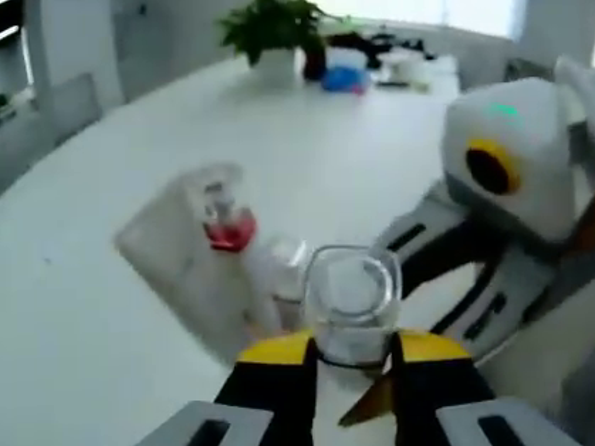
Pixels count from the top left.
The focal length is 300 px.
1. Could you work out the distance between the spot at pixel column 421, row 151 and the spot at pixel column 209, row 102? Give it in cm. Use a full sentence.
The estimated distance from the spot at pixel column 209, row 102 to the spot at pixel column 421, row 151 is 63.5 cm.
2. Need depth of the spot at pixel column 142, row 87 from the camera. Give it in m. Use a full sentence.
The distance from the camera to the spot at pixel column 142, row 87 is 2.699 m.
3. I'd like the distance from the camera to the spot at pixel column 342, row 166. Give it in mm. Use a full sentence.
Along the camera's viewing axis, the spot at pixel column 342, row 166 is 498 mm out.
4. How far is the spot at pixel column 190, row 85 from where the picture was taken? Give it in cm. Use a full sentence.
The spot at pixel column 190, row 85 lies at roughly 104.0 cm from the camera.
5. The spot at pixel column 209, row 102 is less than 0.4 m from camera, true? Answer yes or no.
No.
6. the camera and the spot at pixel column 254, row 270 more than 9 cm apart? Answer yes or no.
Yes.
